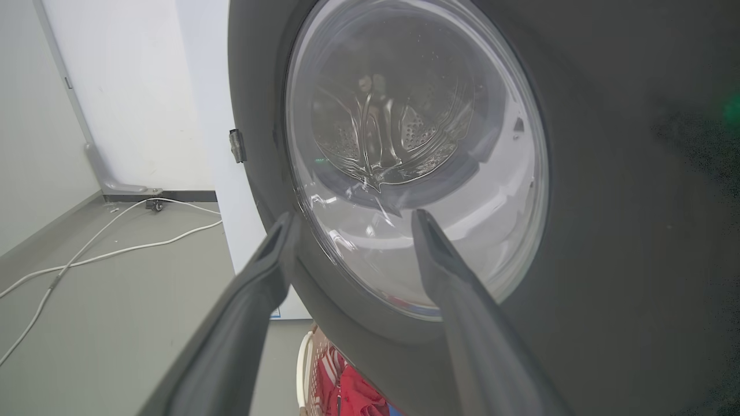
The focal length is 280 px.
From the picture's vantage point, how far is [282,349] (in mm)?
609

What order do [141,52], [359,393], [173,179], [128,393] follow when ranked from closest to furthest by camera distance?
[359,393], [128,393], [141,52], [173,179]

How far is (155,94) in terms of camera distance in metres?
0.93

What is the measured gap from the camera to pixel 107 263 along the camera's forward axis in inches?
32.40

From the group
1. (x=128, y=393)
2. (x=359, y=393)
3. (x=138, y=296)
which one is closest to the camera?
(x=359, y=393)

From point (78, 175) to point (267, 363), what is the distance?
38.26 inches

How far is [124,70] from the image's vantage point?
88.0 centimetres

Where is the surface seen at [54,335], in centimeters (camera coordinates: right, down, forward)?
(-72.3, 31.2, 61.0)

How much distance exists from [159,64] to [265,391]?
0.99 metres

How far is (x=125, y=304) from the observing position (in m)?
0.70

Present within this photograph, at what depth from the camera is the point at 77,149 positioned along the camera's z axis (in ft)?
3.06

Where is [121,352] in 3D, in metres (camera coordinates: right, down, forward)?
(-0.535, 0.329, 0.592)

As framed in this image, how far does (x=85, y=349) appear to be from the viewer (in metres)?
0.59

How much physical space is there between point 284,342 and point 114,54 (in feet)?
3.33

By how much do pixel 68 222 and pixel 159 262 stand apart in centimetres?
41.2

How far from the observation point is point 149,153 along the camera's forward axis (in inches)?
40.35

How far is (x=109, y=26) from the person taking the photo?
813 mm

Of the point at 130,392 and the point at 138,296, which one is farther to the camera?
the point at 138,296

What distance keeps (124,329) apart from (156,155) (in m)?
0.65

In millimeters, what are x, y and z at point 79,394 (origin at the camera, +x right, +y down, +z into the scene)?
(-557, 375, 509)

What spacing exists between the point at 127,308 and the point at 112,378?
0.20 meters

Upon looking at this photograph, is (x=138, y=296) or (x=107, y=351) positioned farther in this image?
(x=138, y=296)

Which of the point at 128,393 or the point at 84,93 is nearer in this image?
the point at 128,393
